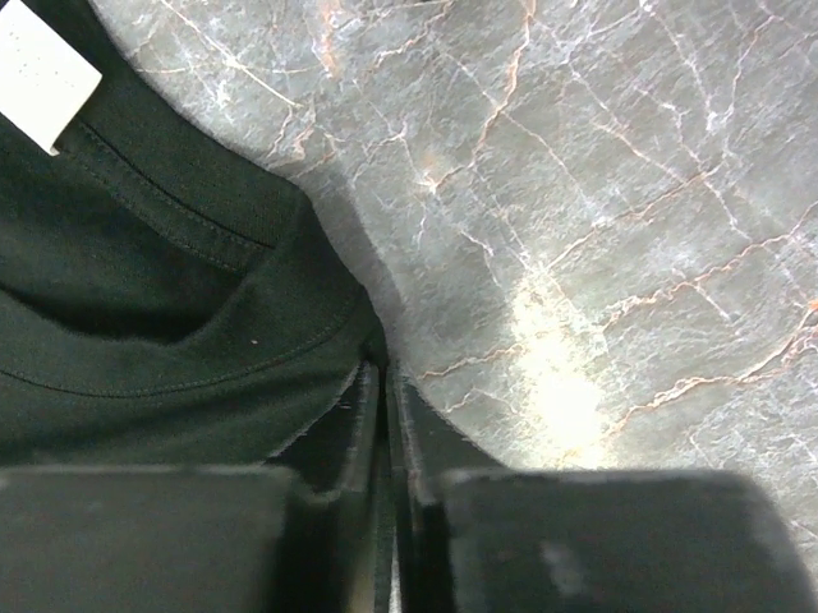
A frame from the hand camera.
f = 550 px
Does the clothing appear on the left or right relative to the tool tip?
left
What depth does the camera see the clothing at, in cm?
15.6 cm
